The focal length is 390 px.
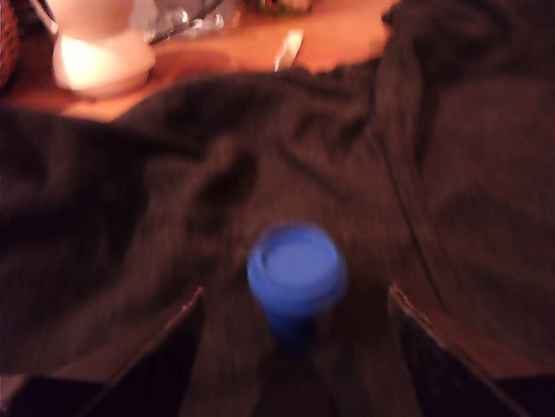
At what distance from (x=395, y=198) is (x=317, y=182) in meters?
0.045

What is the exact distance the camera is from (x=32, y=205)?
6.86 inches

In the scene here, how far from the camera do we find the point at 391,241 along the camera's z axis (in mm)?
197

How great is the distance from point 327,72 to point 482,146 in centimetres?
13.4

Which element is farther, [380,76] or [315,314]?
[380,76]

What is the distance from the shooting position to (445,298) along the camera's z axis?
171 millimetres

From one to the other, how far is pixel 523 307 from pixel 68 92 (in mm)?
360

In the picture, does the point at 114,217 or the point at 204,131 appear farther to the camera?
the point at 204,131

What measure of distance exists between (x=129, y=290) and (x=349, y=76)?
0.241 metres

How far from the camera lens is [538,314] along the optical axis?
165mm

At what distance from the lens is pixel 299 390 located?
145 millimetres

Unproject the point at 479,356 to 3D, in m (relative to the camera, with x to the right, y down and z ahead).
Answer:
(0.037, 0.027, 0.073)

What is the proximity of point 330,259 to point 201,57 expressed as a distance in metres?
0.314

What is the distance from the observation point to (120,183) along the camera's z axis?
201 millimetres

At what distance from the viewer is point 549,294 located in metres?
0.172

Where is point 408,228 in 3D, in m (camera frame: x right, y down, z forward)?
(0.068, 0.010, 0.203)

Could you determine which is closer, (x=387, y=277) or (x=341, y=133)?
(x=387, y=277)

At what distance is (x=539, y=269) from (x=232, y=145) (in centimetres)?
17.3

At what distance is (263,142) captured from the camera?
0.259 m

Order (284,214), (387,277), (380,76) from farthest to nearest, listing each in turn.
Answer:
(380,76) > (284,214) > (387,277)

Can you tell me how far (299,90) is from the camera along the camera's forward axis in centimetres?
27.8

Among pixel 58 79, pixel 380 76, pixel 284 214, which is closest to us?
pixel 284 214

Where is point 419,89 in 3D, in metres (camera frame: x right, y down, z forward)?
(0.099, -0.083, 0.276)
